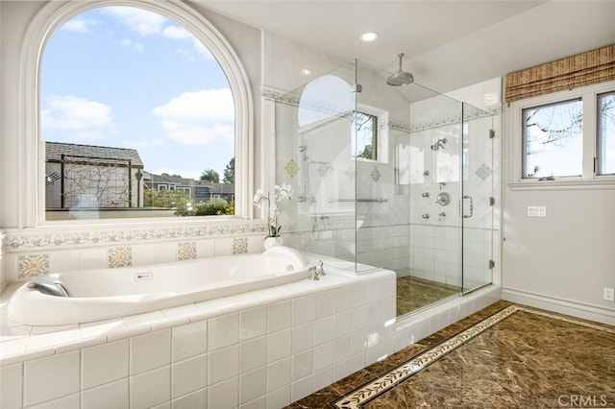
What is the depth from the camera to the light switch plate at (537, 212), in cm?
303.1
